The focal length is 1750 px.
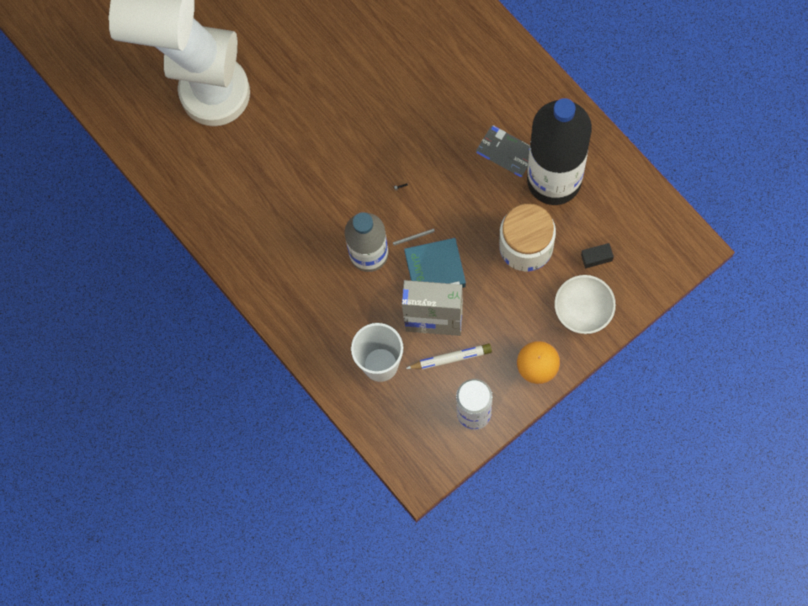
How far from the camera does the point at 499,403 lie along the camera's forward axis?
2712 millimetres

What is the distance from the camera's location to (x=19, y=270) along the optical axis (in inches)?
141.37

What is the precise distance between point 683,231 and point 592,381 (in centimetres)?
76.7

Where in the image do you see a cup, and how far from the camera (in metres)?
(378, 351), 2.736 metres

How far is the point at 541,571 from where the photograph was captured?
3394 mm

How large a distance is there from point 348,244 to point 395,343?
0.167m

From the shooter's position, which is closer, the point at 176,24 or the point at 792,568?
the point at 176,24

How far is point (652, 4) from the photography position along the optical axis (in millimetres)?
3694

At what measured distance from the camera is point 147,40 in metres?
2.350

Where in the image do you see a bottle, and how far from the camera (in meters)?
[366,241], 2.650 meters

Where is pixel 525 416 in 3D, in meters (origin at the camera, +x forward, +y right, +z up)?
(2.706, 0.188, -0.175)

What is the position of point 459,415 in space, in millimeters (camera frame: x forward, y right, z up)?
(2643, 85, -170)

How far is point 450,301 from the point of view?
258.4 centimetres

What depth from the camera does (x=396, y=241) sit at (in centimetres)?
278.0

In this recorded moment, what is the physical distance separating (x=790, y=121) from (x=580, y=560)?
3.313 ft

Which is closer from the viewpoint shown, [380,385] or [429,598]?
[380,385]

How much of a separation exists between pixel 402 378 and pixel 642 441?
2.886 feet

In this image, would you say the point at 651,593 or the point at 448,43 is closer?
the point at 448,43

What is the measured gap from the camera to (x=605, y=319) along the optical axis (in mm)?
2727
